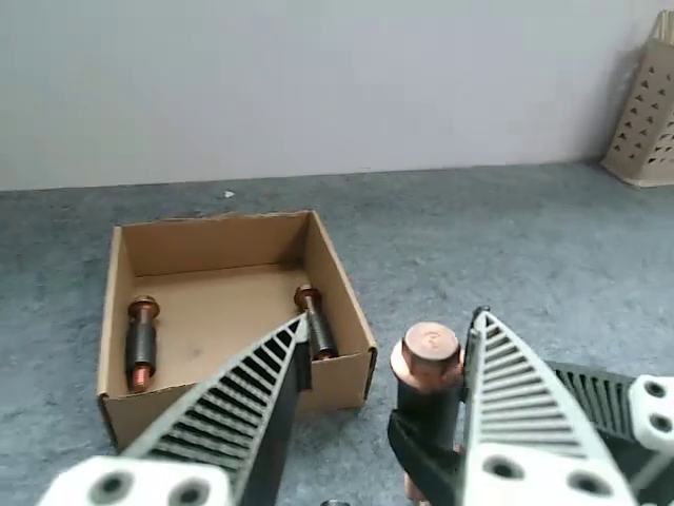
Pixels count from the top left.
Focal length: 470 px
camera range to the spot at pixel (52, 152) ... 17.4 inches
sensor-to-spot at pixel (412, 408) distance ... 5.2 inches
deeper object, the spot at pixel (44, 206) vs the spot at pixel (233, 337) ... the spot at pixel (44, 206)
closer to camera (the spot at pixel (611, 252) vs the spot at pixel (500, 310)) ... the spot at pixel (500, 310)
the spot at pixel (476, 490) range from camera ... 2.8 inches
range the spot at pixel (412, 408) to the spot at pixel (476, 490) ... 2.4 inches
